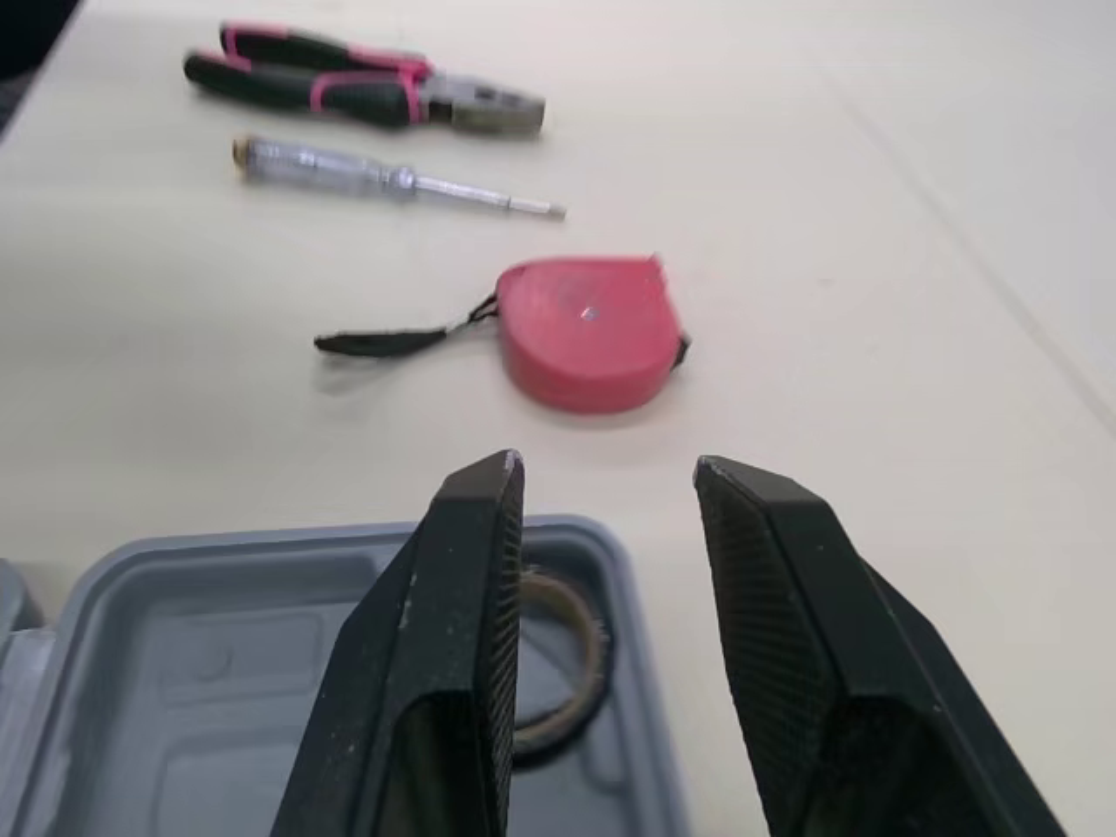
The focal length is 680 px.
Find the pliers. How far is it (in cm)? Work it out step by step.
Location: (272, 68)
Opposite edges: (191, 52), (543, 116)
Apparent size = √((543 - 191)² + (116 - 52)²) = 358 px
True size ≈ 16.2 cm
Depth = focal length · true size / apparent size = 680 · 16.2 / 358 = 30.8 cm
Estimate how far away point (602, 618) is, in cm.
16.1
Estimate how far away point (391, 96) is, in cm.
30.3
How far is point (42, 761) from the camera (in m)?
0.13
